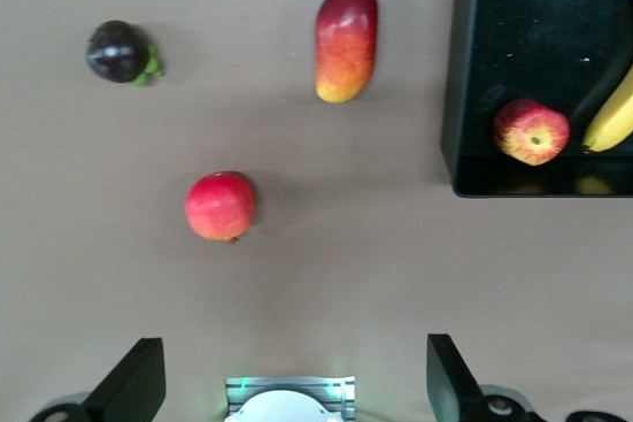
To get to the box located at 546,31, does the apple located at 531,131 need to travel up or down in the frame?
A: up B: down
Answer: A
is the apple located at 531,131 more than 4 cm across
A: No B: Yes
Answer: B
